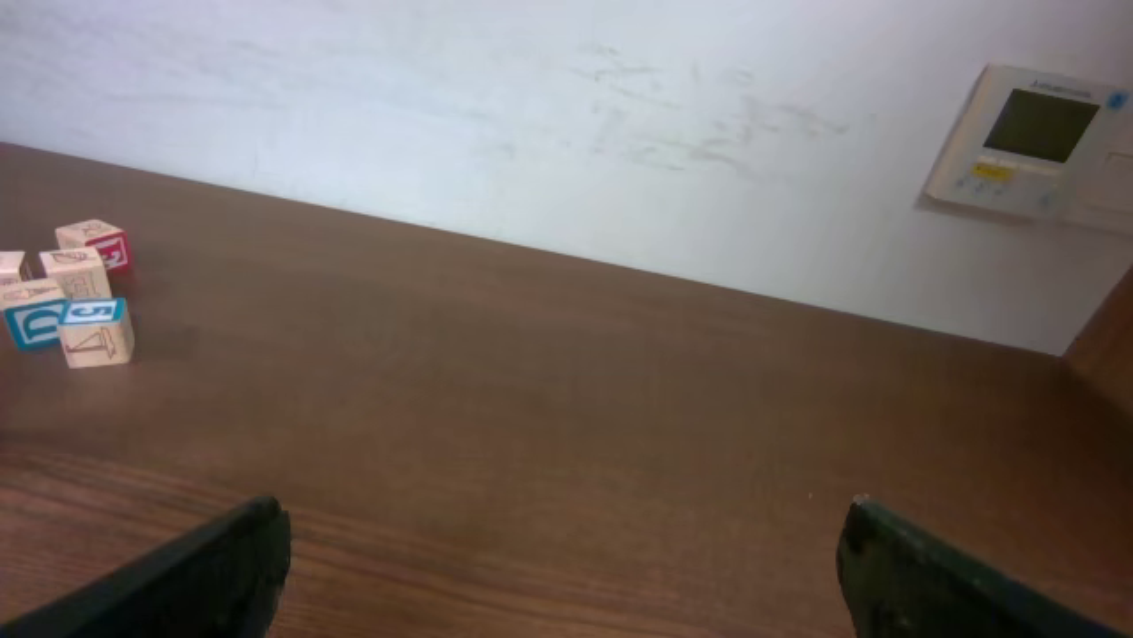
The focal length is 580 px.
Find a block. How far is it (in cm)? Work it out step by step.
Pixel: (96, 330)
Edge pixels: (93, 300), (99, 366)
Size in the image = √((99 − 93)² + (366 − 300)²) = 66 px
Actual size ≈ 4.0 cm
Depth = focal length × actual size / size in the image = 580 × 4.0 / 66 = 35.2 cm
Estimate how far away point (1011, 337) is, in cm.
64.4
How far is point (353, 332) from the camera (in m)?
0.433
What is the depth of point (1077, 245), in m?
0.588
